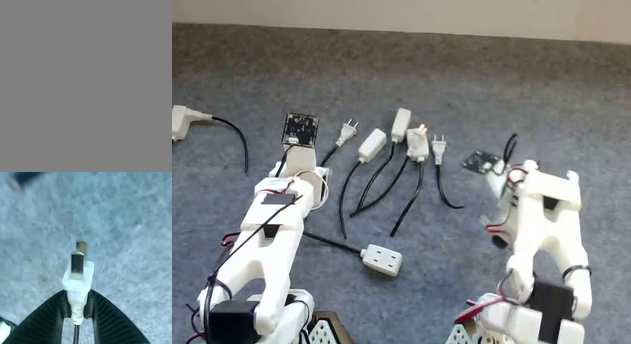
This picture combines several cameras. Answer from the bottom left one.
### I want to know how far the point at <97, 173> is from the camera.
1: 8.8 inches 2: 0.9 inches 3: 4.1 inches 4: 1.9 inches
3

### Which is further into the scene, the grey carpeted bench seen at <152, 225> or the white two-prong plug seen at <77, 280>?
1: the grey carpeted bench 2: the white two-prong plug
1

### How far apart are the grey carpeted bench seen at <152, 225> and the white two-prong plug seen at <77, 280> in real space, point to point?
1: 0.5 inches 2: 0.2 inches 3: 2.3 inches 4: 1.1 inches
3

